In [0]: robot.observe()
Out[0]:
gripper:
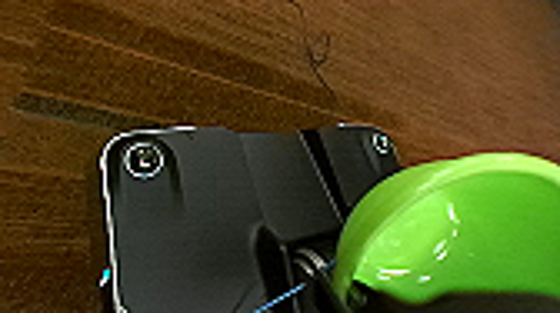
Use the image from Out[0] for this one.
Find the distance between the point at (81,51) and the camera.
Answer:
74.1 cm
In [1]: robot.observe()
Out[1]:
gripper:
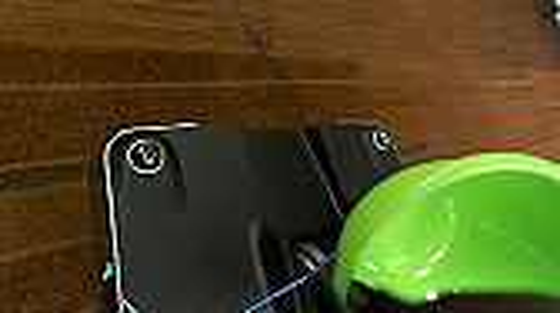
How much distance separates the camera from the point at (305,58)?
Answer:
114.2 cm
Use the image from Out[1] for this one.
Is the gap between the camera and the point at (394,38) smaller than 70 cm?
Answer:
No
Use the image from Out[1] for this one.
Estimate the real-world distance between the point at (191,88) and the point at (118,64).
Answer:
19.1 cm
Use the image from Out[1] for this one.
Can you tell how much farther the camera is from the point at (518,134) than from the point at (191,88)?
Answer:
106.6 cm
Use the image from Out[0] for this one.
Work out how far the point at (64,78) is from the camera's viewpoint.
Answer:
70.4 cm
